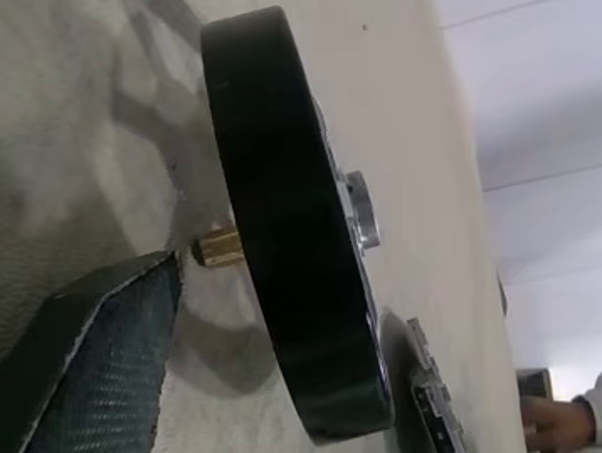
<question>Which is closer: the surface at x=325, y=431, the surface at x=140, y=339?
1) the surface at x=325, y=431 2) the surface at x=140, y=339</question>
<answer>2)</answer>
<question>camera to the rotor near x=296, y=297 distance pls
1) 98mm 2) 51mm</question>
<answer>1)</answer>
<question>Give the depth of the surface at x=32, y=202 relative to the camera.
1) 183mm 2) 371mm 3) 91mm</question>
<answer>3)</answer>
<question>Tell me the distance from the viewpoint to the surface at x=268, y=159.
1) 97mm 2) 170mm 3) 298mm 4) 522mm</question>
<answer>1)</answer>
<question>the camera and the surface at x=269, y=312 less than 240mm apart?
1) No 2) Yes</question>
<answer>2)</answer>
